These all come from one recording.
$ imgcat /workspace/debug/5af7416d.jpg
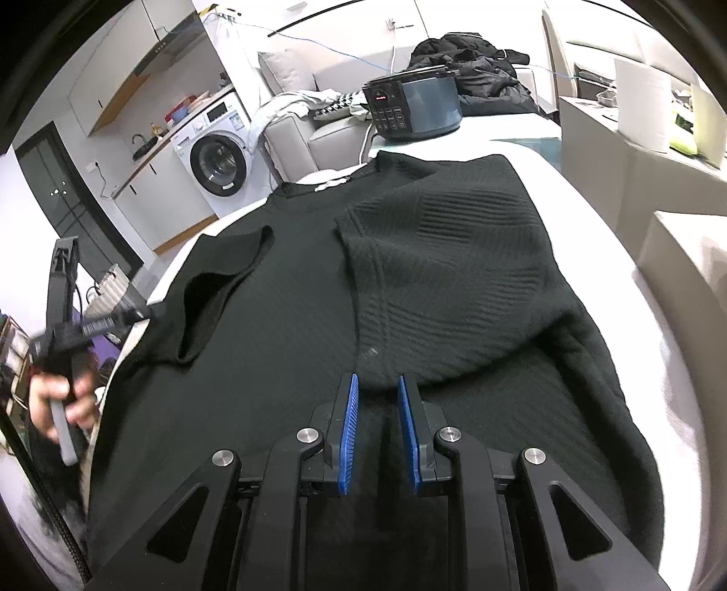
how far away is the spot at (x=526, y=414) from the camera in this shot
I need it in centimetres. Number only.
12.9
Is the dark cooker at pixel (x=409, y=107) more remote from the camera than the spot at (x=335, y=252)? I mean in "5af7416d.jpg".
Yes
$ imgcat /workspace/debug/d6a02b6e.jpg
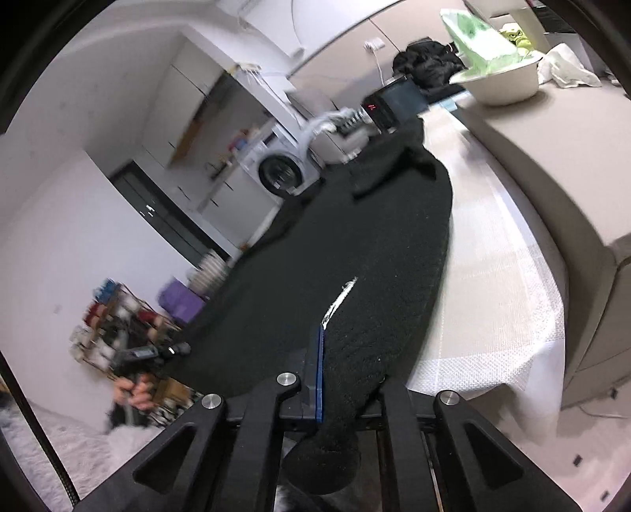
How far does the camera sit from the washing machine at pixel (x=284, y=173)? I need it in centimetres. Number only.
229.8
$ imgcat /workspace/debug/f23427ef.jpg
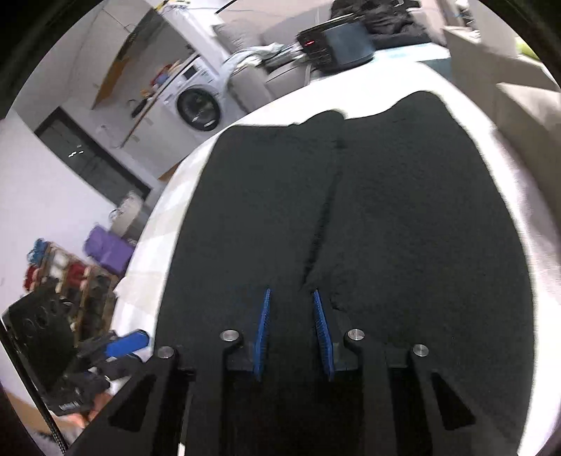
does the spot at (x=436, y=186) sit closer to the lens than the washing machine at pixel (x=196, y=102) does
Yes
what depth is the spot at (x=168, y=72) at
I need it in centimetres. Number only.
142.9
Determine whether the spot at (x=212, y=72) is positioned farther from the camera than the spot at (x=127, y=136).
No
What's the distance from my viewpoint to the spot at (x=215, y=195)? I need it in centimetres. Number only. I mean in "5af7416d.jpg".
180.8
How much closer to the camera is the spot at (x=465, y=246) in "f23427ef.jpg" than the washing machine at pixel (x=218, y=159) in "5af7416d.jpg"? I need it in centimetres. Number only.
148.4
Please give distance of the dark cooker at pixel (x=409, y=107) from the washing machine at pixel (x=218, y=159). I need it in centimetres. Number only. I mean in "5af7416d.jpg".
166.4
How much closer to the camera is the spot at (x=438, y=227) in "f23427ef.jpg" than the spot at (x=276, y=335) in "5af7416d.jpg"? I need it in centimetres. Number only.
8.0
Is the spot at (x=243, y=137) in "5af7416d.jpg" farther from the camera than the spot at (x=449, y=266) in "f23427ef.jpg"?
Yes
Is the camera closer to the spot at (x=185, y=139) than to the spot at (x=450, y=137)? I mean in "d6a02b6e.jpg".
No
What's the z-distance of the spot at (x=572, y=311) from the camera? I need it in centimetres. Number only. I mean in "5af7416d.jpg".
12.8
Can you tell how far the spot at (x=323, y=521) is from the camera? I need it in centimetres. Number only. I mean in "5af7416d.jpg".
11.9
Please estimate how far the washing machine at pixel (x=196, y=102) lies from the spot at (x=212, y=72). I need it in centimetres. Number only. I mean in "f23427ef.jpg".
34.0
